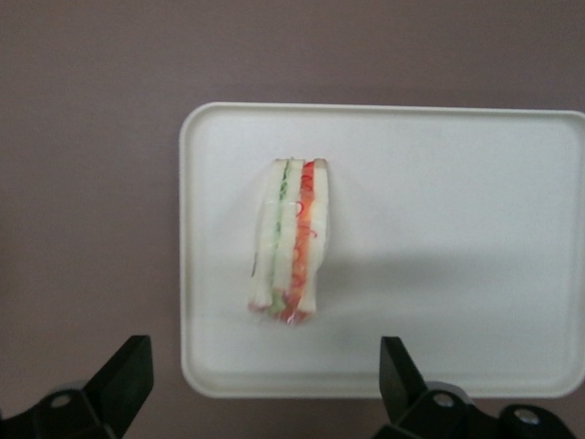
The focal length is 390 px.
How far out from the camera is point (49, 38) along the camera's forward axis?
341 millimetres

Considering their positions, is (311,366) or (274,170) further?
(311,366)

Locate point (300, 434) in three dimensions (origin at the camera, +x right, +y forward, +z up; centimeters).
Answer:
(0.7, 37.2, -20.6)

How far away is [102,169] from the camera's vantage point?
35.1 cm

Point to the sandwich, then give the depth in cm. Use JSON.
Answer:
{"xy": [290, 240], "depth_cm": 28.1}

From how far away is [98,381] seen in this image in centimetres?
11.6

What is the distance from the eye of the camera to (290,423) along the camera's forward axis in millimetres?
371

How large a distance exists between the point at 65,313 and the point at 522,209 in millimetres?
433

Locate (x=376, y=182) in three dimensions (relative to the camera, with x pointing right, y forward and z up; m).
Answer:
(0.076, 0.351, 0.033)

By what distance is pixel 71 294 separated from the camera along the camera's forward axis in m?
0.36

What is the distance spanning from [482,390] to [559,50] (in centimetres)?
32.2

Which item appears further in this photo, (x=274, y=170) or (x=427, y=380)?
(x=427, y=380)

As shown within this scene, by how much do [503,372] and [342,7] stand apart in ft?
1.21

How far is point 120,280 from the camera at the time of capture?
0.36 m

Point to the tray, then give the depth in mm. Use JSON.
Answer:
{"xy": [456, 223], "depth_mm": 354}

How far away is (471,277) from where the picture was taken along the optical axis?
1.177 ft

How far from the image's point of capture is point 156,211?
1.162 feet

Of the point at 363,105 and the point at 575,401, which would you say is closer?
the point at 363,105

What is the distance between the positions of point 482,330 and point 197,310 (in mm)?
267
